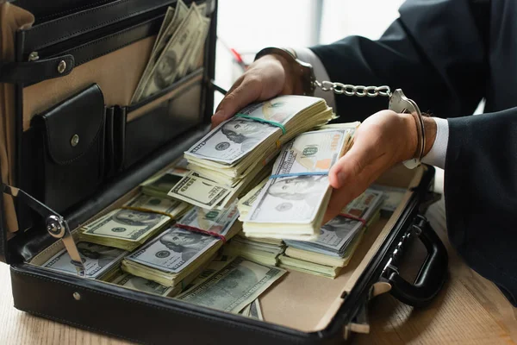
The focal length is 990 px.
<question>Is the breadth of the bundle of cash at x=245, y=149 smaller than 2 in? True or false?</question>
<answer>False</answer>
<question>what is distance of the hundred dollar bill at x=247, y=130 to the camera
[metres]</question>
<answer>0.993 m</answer>
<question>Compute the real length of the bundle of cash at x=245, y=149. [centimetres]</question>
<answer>17.2 cm</answer>
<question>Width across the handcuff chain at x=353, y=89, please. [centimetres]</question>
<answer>1.1 cm</answer>
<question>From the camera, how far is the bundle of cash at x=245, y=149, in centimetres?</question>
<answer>95.7 cm</answer>
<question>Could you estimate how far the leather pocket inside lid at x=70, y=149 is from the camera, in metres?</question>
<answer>0.942 m</answer>
